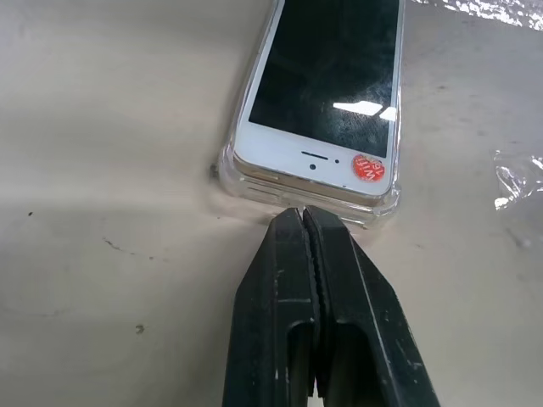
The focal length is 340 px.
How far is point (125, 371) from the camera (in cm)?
8.2
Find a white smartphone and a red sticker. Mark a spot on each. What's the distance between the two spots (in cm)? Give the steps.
White smartphone: pixel (317, 120), depth ≈ 12.0 cm
Red sticker: pixel (368, 169), depth ≈ 11.5 cm
Offset in the image plane ≈ 2.5 cm
Depth offset = 12.0 - 11.5 = 0.5 cm
Straight-line distance = √(offset in the image plane² + depth offset²) = √(2.5² + 0.5²) = 2.5 cm
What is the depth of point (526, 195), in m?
0.126
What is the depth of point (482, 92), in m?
0.149
